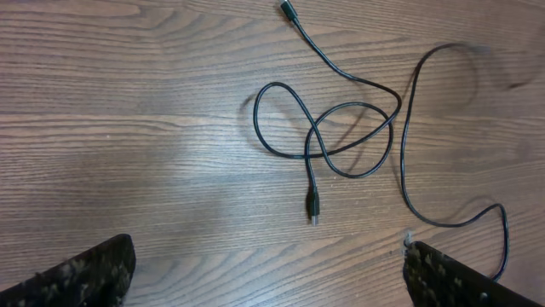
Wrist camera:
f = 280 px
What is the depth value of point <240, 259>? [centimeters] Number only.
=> 32.9
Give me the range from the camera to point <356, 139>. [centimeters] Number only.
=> 38.2
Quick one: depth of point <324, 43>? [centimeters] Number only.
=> 37.3
